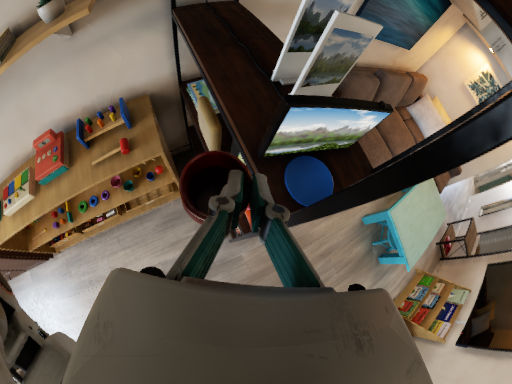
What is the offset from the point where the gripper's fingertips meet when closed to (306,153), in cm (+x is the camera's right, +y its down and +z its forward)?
(10.6, -7.4, 19.7)

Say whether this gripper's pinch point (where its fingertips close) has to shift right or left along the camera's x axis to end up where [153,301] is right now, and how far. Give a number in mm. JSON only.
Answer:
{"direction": "left", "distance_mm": 17}

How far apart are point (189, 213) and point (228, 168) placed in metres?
0.06

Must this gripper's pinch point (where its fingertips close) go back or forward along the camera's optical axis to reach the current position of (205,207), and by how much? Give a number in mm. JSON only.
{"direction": "forward", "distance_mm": 46}

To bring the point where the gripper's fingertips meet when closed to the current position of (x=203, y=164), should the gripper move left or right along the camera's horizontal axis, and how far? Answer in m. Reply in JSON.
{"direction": "left", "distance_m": 0.042}

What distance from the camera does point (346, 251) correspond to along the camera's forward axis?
1.62 m

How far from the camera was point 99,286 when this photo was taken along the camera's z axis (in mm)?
1115

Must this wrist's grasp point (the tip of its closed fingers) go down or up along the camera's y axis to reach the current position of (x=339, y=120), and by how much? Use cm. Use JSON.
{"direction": "up", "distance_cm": 10.6}

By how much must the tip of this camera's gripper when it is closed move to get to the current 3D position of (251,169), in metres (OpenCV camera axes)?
(0.000, -0.040, 0.184)

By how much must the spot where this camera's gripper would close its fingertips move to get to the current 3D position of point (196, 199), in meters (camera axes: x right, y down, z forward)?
(-0.059, 0.009, 0.046)

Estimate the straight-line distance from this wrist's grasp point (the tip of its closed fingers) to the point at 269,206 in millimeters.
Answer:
46

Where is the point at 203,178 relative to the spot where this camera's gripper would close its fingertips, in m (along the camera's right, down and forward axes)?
(-0.051, -0.015, 0.047)

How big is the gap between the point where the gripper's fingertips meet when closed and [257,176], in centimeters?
1.6

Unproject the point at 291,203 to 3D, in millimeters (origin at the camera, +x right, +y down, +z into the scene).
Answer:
(61, 20, 335)

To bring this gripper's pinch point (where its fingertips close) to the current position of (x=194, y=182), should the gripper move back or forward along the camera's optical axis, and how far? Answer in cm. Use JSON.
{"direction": "forward", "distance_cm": 4.1}

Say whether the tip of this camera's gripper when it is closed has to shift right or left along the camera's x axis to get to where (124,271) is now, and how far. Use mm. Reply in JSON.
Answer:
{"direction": "left", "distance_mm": 29}

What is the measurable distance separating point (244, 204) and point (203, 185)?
0.08 m

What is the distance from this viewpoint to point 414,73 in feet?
4.71

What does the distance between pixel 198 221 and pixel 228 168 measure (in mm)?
66

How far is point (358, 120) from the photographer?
0.27m
